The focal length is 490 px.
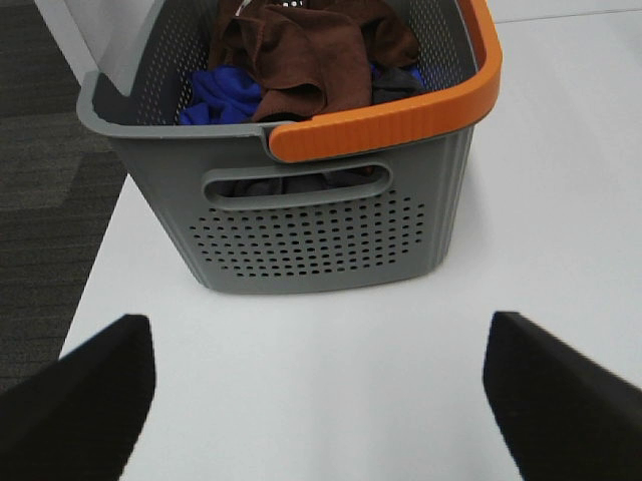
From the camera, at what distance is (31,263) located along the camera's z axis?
4.752ft

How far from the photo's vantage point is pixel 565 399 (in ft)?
0.29

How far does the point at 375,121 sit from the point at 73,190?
1.60 metres

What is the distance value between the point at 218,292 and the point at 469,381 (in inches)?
8.66

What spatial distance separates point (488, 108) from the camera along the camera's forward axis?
11.37 inches

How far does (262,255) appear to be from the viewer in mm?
376

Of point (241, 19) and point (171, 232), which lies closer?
point (171, 232)

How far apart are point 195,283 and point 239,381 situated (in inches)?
4.20

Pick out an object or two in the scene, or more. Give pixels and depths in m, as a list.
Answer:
- dark brown towel (306, 55): 0.447 m
- blue cloth (226, 95): 0.481 m

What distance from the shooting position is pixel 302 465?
1.109 feet

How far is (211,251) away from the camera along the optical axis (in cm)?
37.7

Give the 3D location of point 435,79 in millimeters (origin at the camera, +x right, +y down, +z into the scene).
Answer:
(111, -132, 472)

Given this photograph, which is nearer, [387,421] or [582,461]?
[582,461]

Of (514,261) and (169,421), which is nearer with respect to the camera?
(169,421)

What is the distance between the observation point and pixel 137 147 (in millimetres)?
295

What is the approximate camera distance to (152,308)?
0.43m

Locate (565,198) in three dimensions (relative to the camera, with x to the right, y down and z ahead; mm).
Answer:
(231, -19, 468)

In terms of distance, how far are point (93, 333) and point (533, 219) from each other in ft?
1.31
